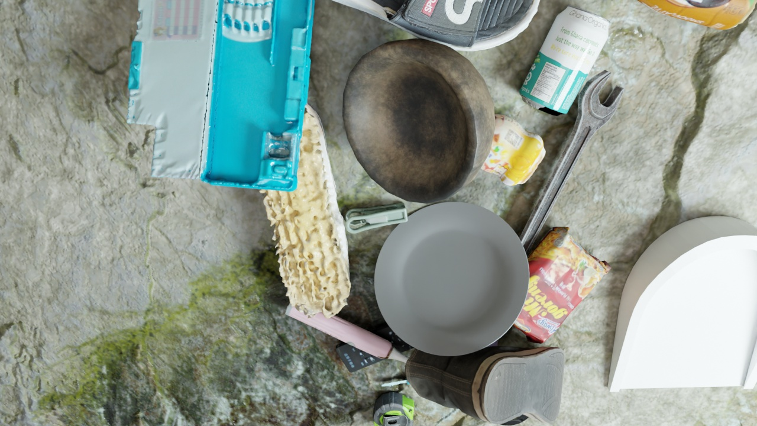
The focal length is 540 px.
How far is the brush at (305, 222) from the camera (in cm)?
63.2
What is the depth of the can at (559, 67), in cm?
55.6
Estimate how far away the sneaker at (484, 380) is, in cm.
66.5
